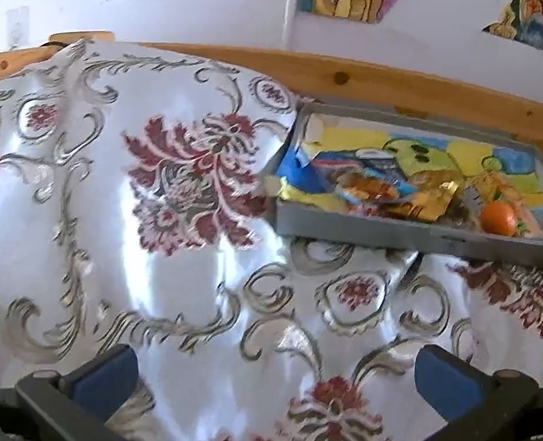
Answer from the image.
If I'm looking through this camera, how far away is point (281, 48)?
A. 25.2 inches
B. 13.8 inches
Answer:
A.
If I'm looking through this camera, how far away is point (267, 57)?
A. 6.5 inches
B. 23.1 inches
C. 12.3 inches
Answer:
B.
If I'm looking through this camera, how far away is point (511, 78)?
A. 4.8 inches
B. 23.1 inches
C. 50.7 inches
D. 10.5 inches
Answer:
B.
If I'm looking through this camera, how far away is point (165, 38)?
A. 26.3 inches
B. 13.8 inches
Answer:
A.
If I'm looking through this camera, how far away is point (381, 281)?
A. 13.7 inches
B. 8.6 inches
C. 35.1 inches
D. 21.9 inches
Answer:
A.
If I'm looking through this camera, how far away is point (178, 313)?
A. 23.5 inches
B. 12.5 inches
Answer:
B.
